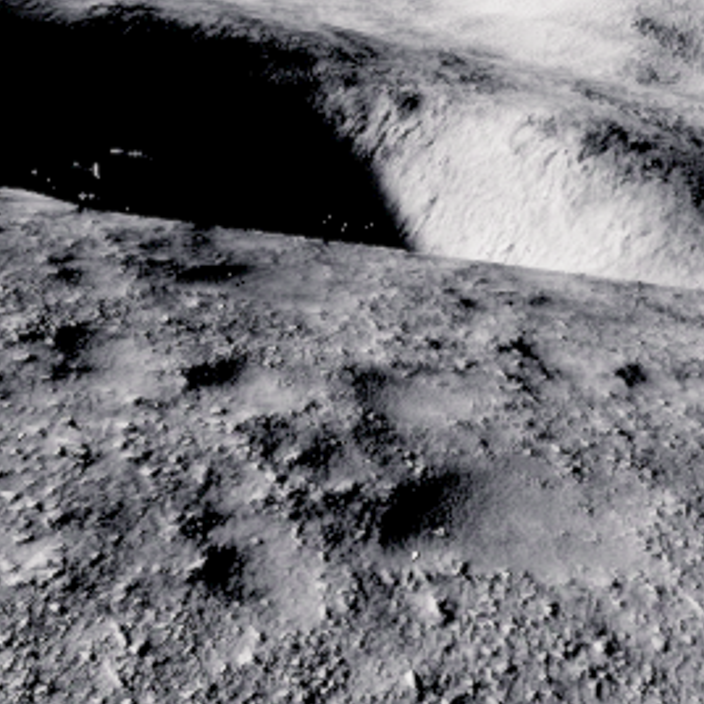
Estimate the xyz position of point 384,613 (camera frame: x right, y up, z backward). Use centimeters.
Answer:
(16, -127, -392)

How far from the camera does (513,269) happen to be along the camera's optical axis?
1171cm

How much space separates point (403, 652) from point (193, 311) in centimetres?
418

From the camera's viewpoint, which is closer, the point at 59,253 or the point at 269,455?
the point at 269,455

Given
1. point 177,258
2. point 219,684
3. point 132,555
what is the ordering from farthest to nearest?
point 177,258 → point 132,555 → point 219,684

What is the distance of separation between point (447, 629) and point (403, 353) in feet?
11.8

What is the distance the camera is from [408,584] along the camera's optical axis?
13.7 feet

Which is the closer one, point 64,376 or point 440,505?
point 440,505

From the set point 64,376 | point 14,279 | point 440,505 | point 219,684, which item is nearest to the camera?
point 219,684

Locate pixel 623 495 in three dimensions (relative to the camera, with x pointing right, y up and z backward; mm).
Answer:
(1858, -993, -5618)

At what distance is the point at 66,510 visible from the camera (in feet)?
13.7

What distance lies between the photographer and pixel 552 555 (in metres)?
4.72

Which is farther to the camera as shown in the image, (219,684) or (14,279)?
(14,279)

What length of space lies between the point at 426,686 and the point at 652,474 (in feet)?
10.5

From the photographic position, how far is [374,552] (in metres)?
4.38

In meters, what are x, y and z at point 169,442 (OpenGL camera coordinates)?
(-1.09, -0.57, -5.03)

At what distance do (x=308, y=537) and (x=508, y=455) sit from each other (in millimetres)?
1962

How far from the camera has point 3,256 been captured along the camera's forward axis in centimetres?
742

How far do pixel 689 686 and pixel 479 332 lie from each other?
4.81 meters

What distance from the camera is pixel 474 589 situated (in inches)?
167

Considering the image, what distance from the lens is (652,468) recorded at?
6113 millimetres

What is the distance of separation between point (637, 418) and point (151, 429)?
404 centimetres

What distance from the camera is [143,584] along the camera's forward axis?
3765 mm
